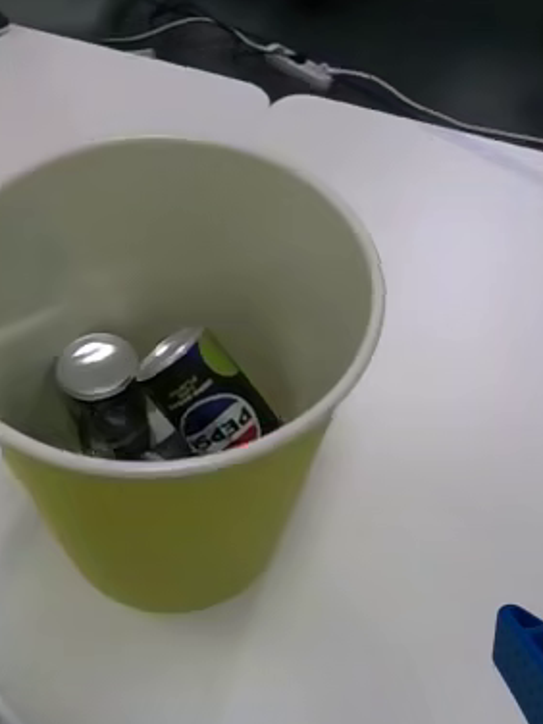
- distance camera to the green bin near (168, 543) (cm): 35.4
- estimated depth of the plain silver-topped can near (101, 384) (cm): 45.0
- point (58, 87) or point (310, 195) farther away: point (58, 87)
